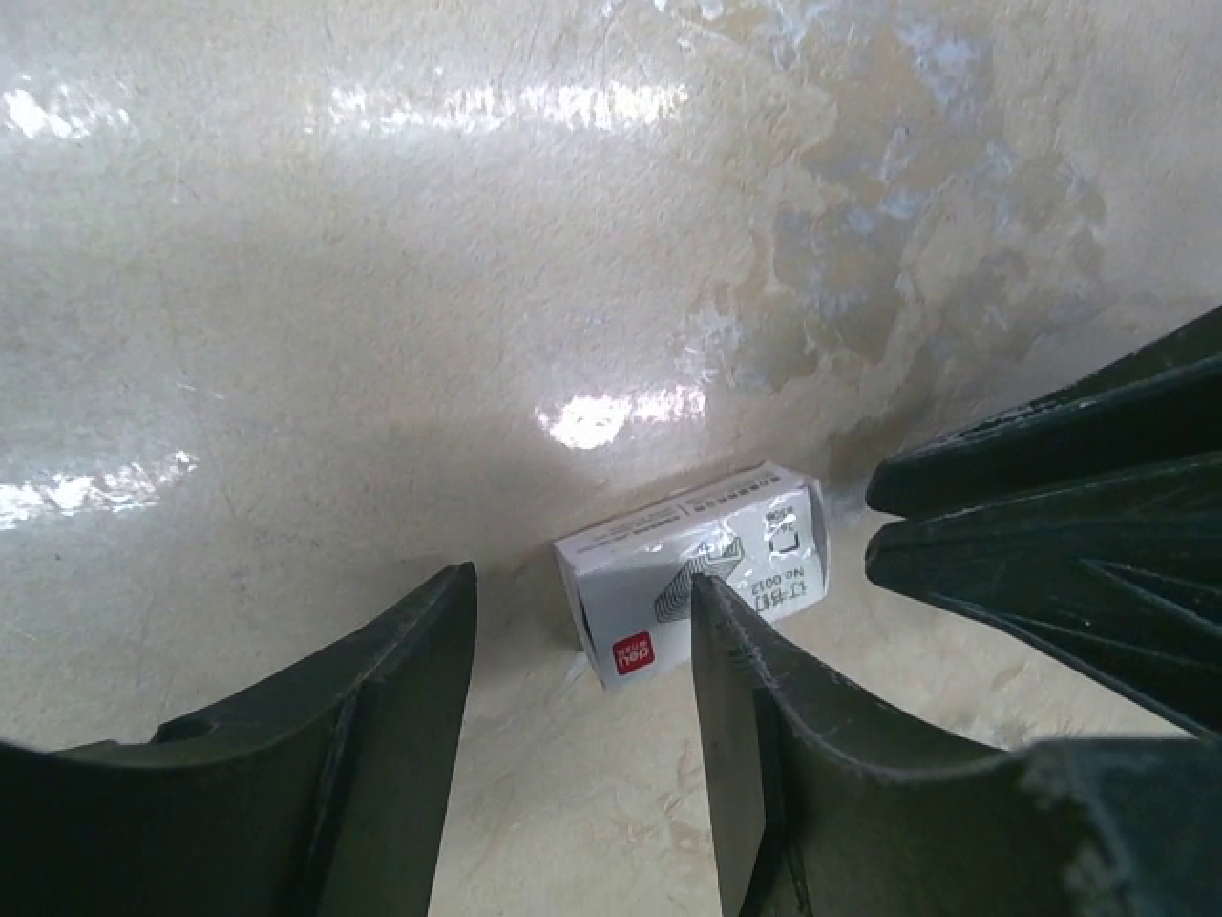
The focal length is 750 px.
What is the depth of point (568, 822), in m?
0.183
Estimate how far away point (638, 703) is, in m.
0.181
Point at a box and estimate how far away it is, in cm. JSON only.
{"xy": [753, 530], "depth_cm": 15.7}
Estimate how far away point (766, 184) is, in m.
0.155
